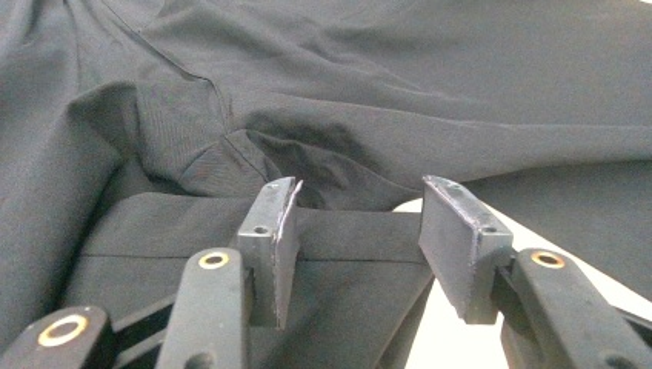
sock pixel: No sock in view
fabric position in the image: (385,93)
point (434,99) z distance from camera: 7.7 in
